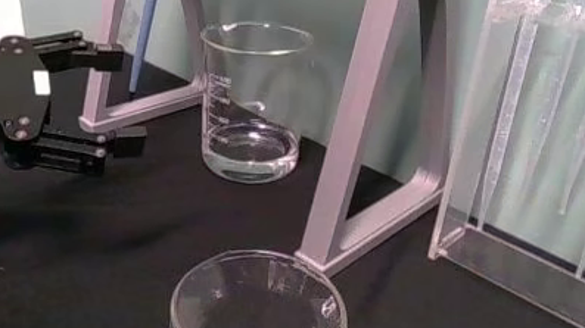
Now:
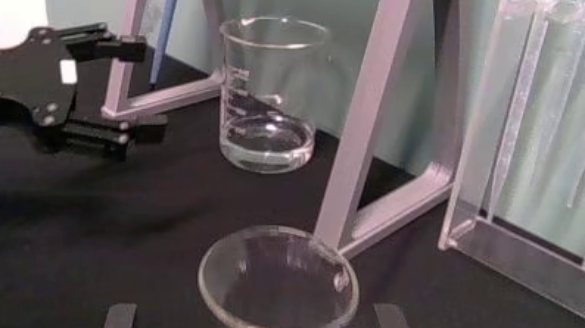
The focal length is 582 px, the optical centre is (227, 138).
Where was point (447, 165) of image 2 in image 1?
[434, 172]
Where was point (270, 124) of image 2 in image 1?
[253, 132]
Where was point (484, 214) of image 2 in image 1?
[474, 221]
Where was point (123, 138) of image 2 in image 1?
[100, 152]
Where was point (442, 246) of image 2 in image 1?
[432, 255]
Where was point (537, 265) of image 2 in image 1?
[529, 273]
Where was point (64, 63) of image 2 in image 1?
[36, 74]
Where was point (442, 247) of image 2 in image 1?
[432, 257]
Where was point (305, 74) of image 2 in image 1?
[288, 80]
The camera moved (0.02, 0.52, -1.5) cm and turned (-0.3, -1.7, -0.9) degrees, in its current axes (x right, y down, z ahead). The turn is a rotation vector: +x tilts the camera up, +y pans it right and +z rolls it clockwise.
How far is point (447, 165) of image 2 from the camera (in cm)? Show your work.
In image 1: (434, 172)
Lens distortion: small
Without the rotation = (434, 172) rotated by (0.3, 1.7, 0.9) degrees = (453, 173)
Shift in y = 173 − 165 = 8 px, too small to triangulate
Depth ≈ 46.9 cm
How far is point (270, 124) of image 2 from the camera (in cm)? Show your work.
In image 1: (253, 132)
Lens distortion: small
Without the rotation = (253, 132) rotated by (0.3, 1.7, 0.9) degrees = (270, 129)
Shift in y = 129 − 124 = 5 px, too small to triangulate
Depth ≈ 49.2 cm
